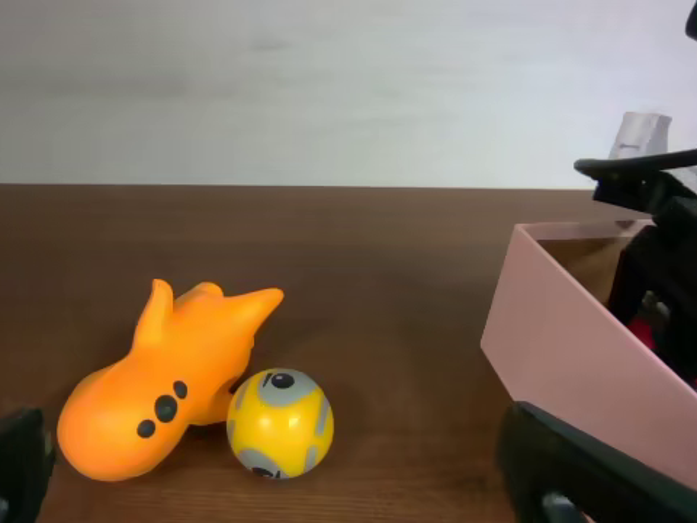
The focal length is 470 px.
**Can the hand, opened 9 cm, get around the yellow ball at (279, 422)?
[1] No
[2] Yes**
2

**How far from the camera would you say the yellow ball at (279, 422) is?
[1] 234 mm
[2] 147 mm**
1

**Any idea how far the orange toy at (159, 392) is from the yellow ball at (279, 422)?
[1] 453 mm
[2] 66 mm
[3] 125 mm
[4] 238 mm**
2

